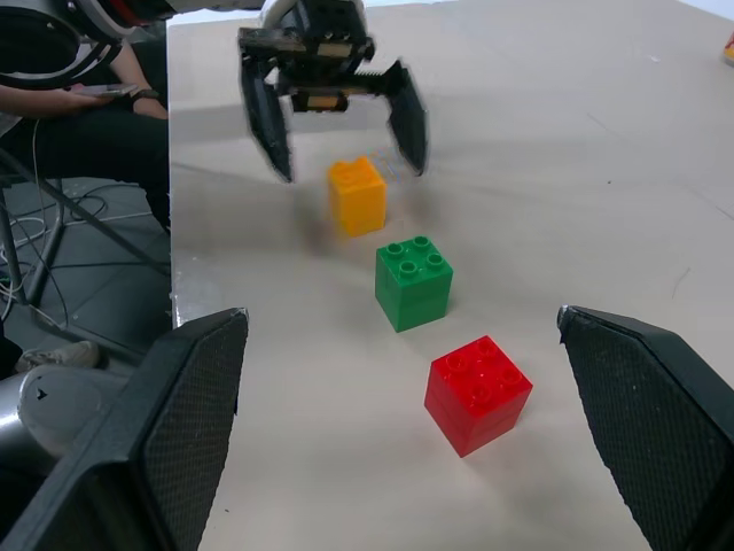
Query: What distance separates the red cube seen at column 478, row 394 from the camera?
A) 10 cm
B) 32 cm
C) 18 cm
Result: C
Query: nearer the camera? point column 332, row 35 or point column 654, row 349
A) point column 654, row 349
B) point column 332, row 35
Result: A
Query: I want to know how far the yellow cube seen at column 357, row 195 is from the camera.
A) 27 cm
B) 41 cm
C) 61 cm
Result: A
Query: Given point column 56, row 419 and point column 412, row 465, return the one farther from the camera.
A) point column 412, row 465
B) point column 56, row 419
Result: B
Query: How far back from the lens is point column 181, row 388?
A) 25 cm
B) 13 cm
C) 7 cm
D) 47 cm
Result: C
Query: Let me know the depth of point column 463, row 400.
A) 10 cm
B) 17 cm
Result: B
